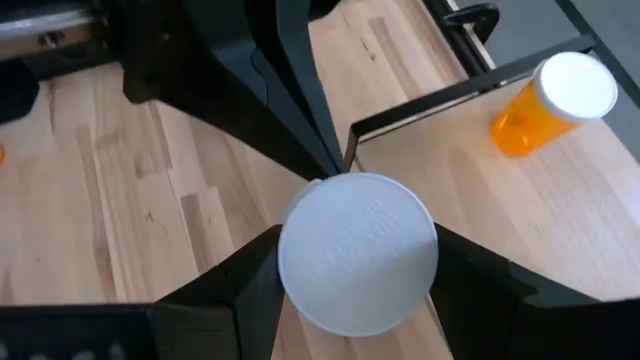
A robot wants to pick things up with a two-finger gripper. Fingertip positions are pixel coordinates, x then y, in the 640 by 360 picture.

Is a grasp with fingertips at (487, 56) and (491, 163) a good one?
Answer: No

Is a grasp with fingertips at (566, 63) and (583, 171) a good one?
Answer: Yes

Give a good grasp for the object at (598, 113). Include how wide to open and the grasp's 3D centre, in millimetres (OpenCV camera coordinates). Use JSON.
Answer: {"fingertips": [[508, 73], [585, 147]], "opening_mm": 66, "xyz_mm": [143, -46, 209]}

